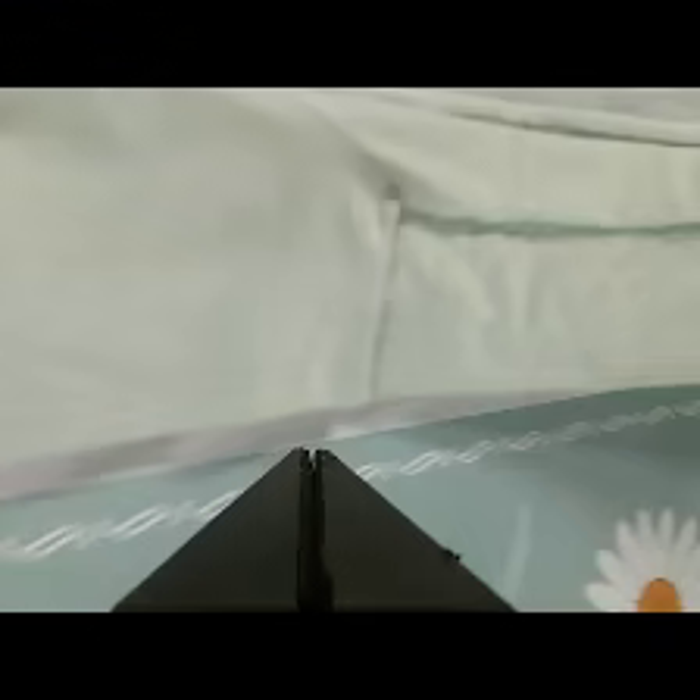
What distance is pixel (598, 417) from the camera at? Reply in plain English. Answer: Measured from the camera, pixel (598, 417) is 0.432 m away.
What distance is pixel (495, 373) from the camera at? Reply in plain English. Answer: Measured from the camera, pixel (495, 373) is 0.401 m away.
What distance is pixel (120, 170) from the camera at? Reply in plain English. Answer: Measured from the camera, pixel (120, 170) is 0.318 m away.
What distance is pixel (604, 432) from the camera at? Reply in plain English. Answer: Measured from the camera, pixel (604, 432) is 0.433 m away.
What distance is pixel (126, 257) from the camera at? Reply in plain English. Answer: Measured from the camera, pixel (126, 257) is 0.314 m away.
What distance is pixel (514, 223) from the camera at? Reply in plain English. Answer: Measured from the camera, pixel (514, 223) is 0.418 m away.
